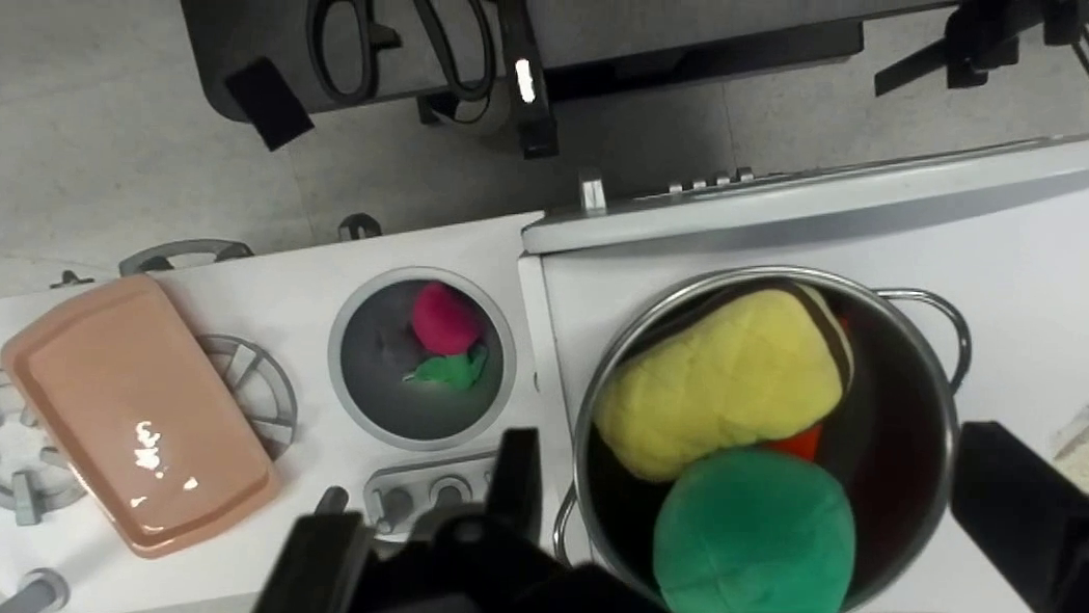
If a spotlight crossed the photo starting at the right edge, would it light the green ball after or before lighting the centre?
Before
Is the silver pot at [889, 432]'s pixel x-coordinate less than half the image width?
No
Between saying the yellow plush is on the photo's right and saying it is on the photo's left, which is accurate, the first or the second?
The first
If this photo were flipped upside down, would the green ball appear above the yellow plush?
Yes
